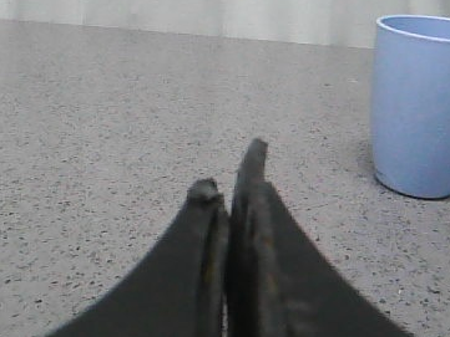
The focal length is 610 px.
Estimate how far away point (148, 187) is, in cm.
37.6
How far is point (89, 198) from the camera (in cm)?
35.7
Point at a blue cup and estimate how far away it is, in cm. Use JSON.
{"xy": [435, 105], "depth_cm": 35.6}
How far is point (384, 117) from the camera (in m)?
0.38
